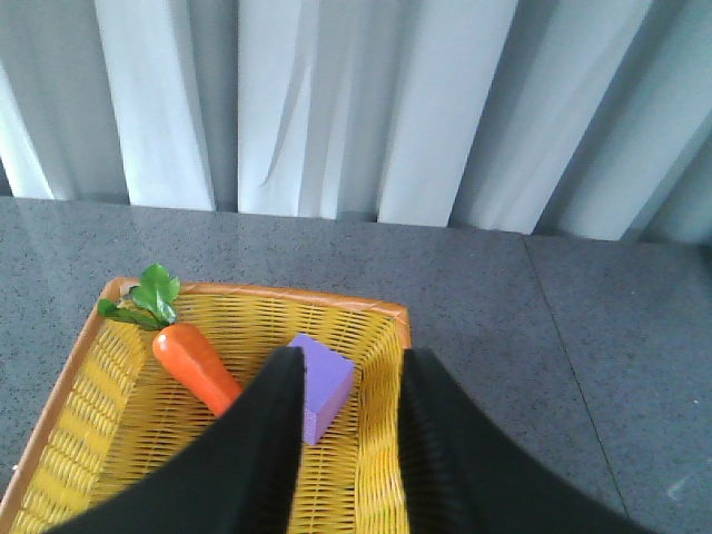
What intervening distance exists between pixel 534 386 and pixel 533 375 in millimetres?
13

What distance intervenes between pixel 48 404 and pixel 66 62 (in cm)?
35.2

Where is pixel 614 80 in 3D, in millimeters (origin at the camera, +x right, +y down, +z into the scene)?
(299, -198, 630)

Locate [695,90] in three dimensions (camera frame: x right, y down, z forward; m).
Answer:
(0.377, -0.179, 0.606)

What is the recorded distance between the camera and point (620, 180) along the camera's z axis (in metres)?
0.703

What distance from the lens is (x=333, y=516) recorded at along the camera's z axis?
1.492ft

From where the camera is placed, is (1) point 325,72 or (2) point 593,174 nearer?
(1) point 325,72

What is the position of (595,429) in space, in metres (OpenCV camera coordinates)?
(0.245, 0.177, 0.555)

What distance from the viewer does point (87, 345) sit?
1.501 ft

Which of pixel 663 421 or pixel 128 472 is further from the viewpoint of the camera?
pixel 663 421

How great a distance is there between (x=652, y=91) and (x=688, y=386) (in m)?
0.330

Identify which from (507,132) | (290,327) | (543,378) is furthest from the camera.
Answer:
(507,132)

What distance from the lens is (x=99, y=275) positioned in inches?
23.61

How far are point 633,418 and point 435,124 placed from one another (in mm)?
373

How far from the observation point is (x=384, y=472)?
1.481 feet

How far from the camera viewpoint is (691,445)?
557mm

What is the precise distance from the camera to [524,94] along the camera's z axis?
0.601 m

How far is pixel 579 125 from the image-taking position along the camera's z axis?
0.624 meters

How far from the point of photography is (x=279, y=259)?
2.148 ft

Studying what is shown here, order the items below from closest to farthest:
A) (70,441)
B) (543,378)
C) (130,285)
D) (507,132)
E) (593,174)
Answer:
(70,441) < (130,285) < (543,378) < (507,132) < (593,174)

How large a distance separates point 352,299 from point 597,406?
11.09 inches

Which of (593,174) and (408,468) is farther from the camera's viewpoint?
(593,174)

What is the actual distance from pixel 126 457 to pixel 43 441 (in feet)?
0.255
